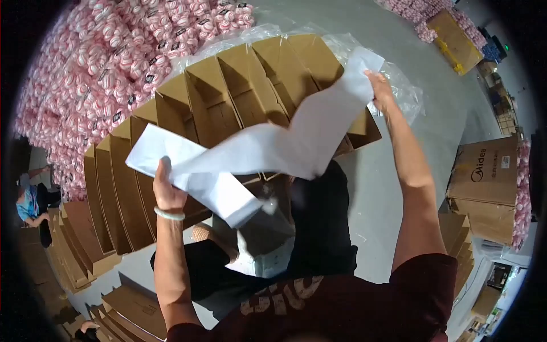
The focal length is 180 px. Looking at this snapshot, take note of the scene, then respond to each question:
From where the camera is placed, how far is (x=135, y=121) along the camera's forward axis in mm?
522

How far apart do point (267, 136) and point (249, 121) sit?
1.685 feet

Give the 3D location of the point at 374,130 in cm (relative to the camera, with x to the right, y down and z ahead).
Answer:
(34.8, -15.5, 54.1)

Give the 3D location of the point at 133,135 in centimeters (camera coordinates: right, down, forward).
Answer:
(-56.1, -15.2, 50.0)

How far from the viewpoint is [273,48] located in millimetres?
641

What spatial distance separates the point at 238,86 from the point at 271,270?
0.82m

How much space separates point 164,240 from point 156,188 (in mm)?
107

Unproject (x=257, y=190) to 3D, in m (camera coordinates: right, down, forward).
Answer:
(-0.084, 0.074, 0.778)

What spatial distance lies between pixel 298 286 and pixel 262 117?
29.15 inches

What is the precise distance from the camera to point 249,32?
0.76 meters

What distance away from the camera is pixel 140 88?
0.62 m

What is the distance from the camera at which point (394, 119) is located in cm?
32.4

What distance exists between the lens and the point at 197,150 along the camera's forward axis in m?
0.37

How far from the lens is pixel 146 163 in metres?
0.31

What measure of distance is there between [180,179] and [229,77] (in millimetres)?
573

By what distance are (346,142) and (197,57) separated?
33.14 inches

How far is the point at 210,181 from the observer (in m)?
0.43

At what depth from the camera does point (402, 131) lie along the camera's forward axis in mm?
298
